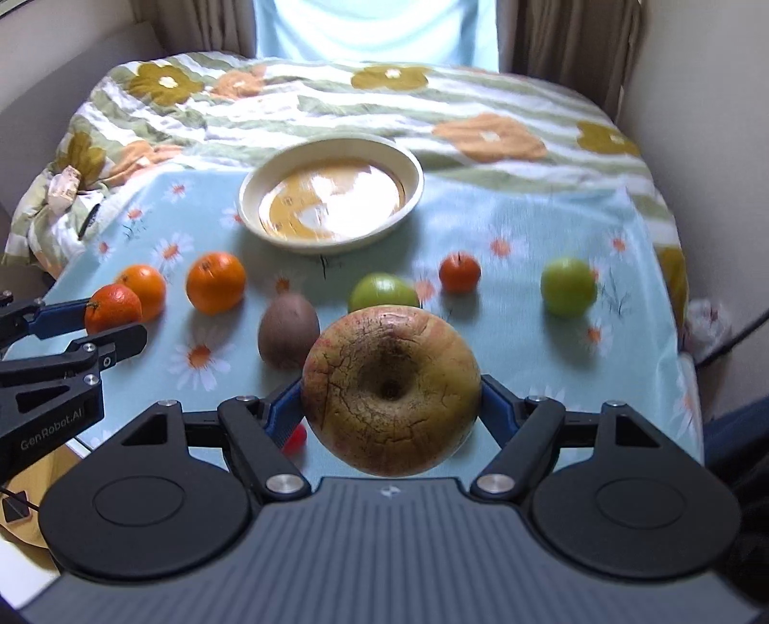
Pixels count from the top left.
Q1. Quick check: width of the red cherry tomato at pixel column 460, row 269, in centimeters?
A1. 3.6 centimeters

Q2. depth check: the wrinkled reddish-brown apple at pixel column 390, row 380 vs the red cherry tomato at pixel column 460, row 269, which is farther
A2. the red cherry tomato

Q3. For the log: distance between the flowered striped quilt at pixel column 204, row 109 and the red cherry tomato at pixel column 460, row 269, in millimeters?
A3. 1154 millimeters

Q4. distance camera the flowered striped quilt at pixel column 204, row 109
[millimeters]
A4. 986 millimeters

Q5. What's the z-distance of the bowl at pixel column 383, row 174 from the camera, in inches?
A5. 15.9 inches

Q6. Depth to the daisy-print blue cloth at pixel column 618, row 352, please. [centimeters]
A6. 27.1 centimeters

